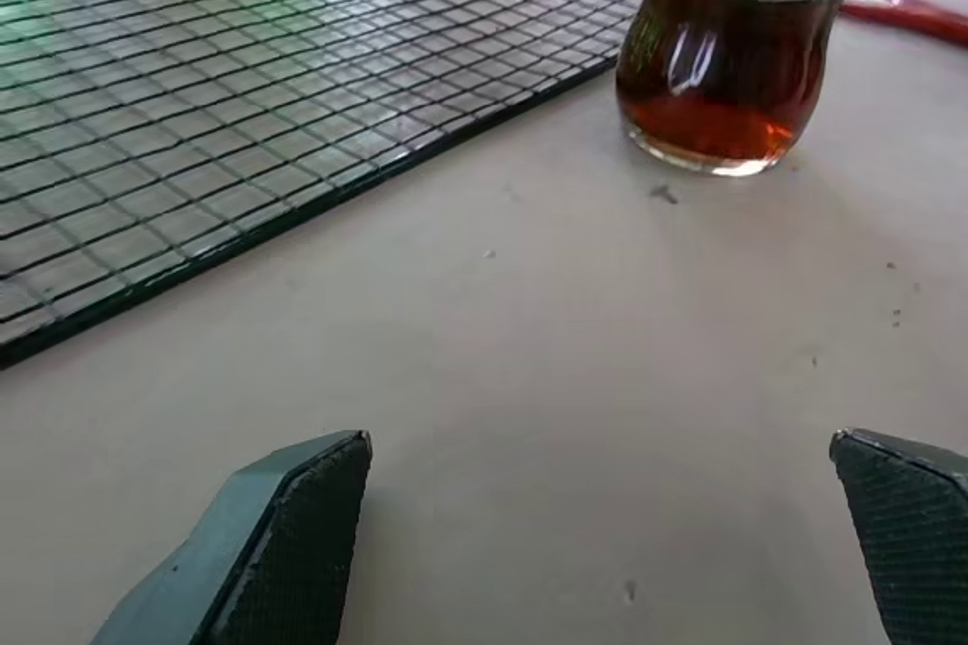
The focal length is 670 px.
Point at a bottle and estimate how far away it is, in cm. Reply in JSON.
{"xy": [728, 99], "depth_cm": 17.6}
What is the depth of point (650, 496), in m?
0.11
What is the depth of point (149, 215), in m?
0.14
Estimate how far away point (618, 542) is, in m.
0.10
